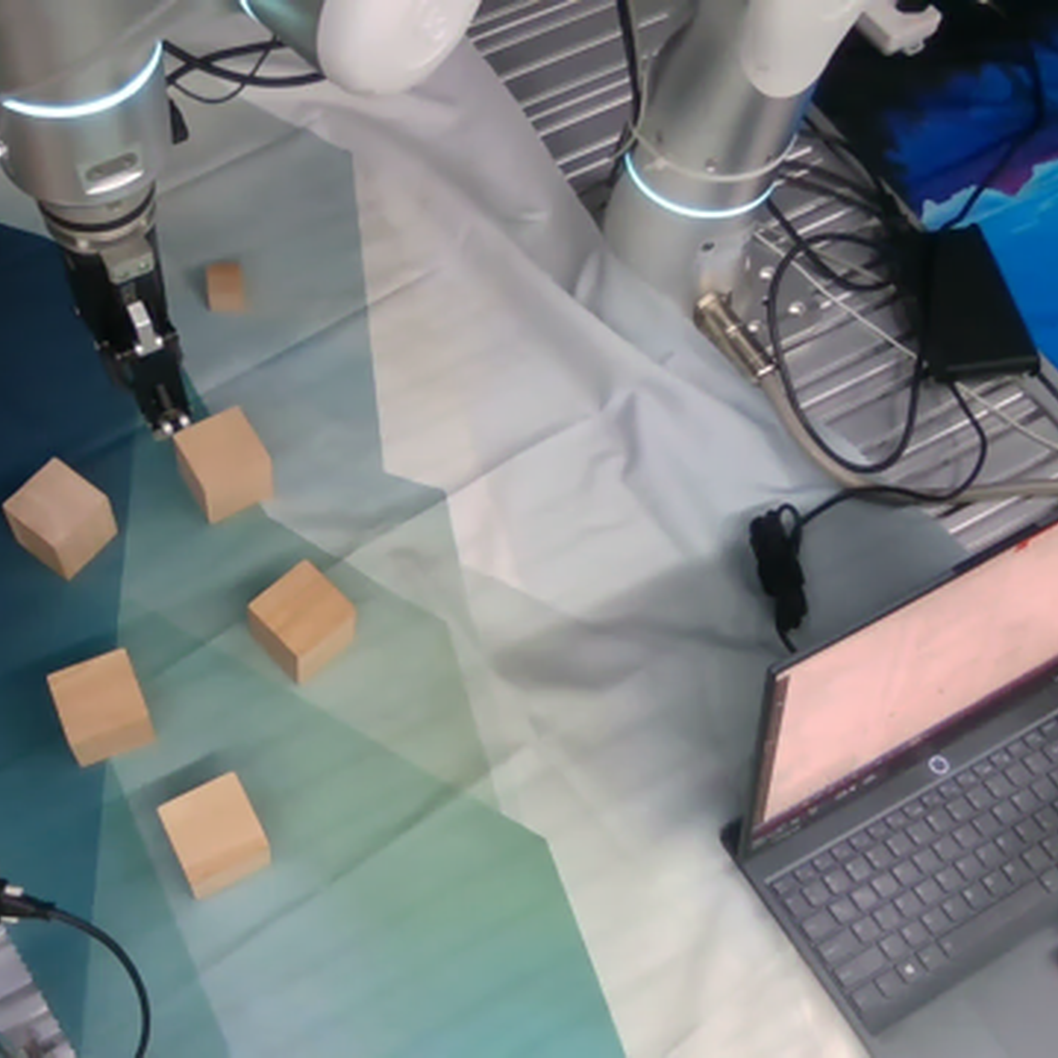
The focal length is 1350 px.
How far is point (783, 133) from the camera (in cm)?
102.3
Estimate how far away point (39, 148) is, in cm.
70.4
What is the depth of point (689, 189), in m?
1.06
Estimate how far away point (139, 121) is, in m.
0.71
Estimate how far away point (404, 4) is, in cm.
61.4
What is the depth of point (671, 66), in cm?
99.5
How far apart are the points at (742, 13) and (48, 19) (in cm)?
49.5
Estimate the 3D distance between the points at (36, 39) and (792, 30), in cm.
52.6
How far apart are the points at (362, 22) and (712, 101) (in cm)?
45.7
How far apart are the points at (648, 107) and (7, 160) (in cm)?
52.9
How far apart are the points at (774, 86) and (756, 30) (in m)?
0.07
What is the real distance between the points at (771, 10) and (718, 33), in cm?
5.7
